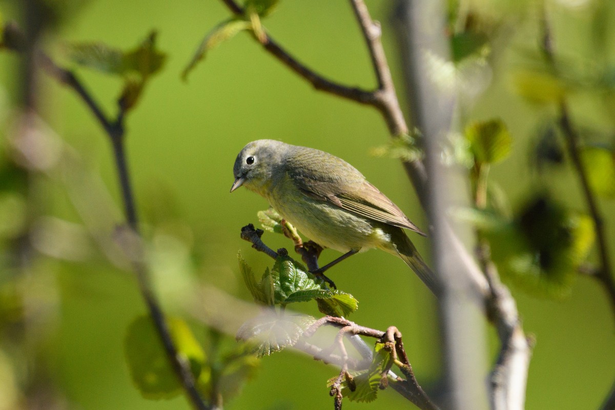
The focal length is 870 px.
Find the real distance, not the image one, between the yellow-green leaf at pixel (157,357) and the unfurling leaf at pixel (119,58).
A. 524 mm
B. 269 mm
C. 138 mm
C. 138 mm
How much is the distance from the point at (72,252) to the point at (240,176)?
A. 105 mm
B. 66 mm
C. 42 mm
A. 105 mm
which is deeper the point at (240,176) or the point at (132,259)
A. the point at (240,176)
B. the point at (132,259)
A. the point at (240,176)
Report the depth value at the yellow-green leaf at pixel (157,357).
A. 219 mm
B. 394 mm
B. 394 mm
